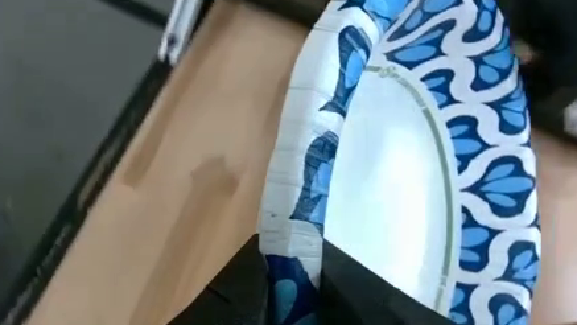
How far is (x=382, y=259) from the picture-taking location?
0.177m

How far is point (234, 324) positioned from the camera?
0.062 m

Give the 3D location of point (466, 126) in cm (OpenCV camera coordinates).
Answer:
(7.7, -1.5, 19.5)

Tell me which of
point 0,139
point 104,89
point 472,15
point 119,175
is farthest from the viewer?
point 104,89

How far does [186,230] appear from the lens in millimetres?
339

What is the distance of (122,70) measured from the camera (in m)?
1.336

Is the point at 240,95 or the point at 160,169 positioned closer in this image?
the point at 160,169

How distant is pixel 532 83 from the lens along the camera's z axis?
47.9cm

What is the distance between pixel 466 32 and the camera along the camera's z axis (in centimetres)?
17.1

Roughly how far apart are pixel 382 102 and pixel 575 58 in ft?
1.130

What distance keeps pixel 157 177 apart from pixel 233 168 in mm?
65

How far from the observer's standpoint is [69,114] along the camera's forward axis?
121.7cm

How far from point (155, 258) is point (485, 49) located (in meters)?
0.257

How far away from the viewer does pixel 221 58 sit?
43.0cm

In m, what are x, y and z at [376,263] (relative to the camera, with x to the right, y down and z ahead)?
(0.035, 0.041, 0.175)

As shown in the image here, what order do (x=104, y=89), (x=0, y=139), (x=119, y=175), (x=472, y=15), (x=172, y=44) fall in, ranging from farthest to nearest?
1. (x=104, y=89)
2. (x=0, y=139)
3. (x=172, y=44)
4. (x=119, y=175)
5. (x=472, y=15)

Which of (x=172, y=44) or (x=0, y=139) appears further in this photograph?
(x=0, y=139)

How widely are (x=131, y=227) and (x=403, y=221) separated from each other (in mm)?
222

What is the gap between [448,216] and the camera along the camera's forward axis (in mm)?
199

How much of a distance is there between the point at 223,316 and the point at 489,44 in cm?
15.9

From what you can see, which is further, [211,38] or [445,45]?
[211,38]

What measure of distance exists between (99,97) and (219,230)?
3.566 ft

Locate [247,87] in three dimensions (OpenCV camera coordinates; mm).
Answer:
(-41, -72, 422)
